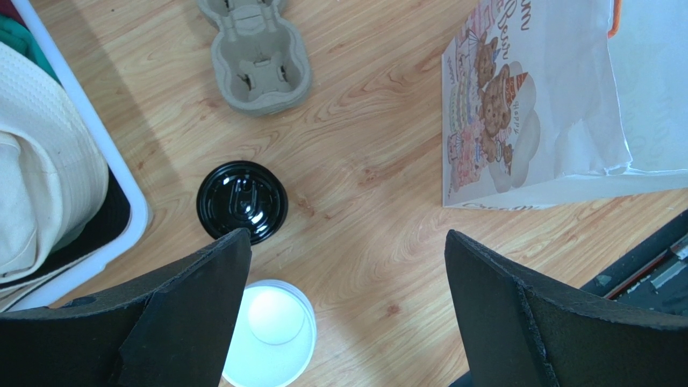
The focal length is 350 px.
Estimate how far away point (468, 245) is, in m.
0.121
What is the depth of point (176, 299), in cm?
8.5
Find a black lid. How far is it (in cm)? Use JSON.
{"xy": [242, 194], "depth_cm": 36.4}
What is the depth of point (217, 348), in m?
0.112
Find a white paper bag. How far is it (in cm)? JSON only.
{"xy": [545, 148], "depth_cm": 22.4}
